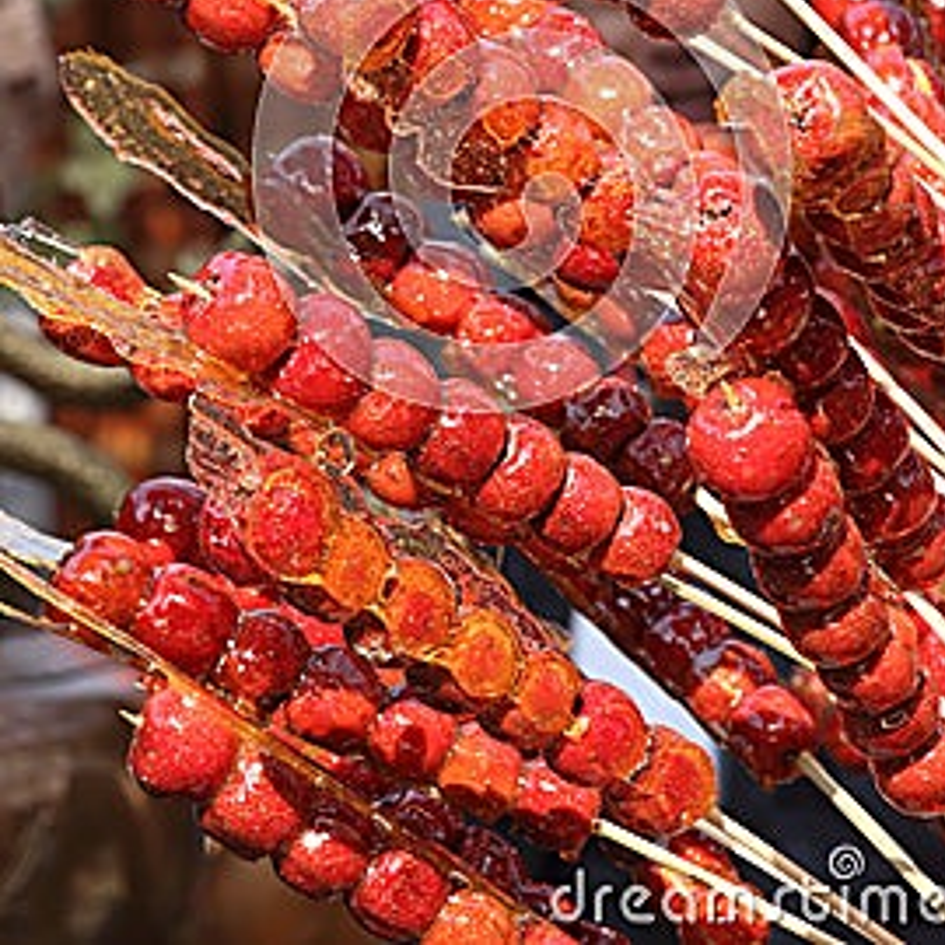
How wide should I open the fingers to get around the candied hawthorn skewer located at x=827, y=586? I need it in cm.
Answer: 2.3 cm.
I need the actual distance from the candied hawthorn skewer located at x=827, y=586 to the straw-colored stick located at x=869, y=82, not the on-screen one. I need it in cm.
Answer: 12.6 cm.
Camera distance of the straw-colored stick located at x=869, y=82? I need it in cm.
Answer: 98.1 cm.
